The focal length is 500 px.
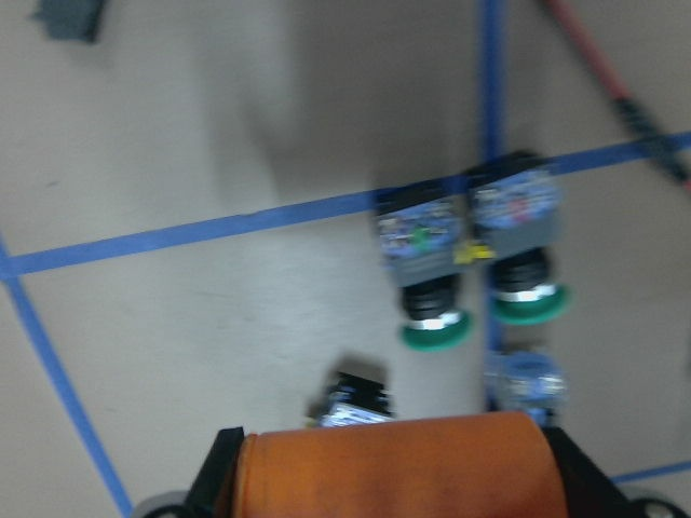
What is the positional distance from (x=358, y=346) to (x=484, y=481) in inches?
6.11

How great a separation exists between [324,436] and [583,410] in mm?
241

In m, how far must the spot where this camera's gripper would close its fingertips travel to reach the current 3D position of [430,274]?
0.095

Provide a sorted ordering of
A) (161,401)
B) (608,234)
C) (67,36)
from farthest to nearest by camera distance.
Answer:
1. (161,401)
2. (608,234)
3. (67,36)

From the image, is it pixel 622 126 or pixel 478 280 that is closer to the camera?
pixel 622 126

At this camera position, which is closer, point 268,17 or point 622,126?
point 268,17

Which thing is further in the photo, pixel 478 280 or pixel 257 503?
pixel 478 280

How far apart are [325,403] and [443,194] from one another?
141 mm

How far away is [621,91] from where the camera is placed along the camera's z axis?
23.3 cm

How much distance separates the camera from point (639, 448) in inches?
13.34

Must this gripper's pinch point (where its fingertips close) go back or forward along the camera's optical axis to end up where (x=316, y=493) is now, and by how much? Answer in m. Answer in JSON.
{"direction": "back", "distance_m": 0.027}

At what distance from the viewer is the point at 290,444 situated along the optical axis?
0.141 metres

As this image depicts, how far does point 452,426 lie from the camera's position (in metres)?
0.145

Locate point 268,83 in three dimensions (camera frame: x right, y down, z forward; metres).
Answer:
(-0.035, -0.078, 0.220)

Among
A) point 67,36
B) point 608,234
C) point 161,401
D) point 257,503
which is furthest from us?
point 161,401

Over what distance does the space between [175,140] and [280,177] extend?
50 mm

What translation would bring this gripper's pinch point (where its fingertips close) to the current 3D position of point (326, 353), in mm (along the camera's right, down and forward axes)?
(-25, -5, 125)

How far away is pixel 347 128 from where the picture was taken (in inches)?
9.11

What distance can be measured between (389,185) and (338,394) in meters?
0.118

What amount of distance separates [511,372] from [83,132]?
24.4cm

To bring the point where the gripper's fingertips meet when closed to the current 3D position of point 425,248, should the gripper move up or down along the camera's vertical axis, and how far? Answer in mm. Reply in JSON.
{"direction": "up", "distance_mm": 63}

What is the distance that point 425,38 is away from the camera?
0.217 metres

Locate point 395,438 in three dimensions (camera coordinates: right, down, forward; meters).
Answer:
(0.013, 0.051, 0.143)

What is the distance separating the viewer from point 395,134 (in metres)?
0.235

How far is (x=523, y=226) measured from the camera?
22.9 cm

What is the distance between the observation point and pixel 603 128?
0.791ft

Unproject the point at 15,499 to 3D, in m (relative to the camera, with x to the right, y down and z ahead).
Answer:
(-0.208, 0.149, 0.310)
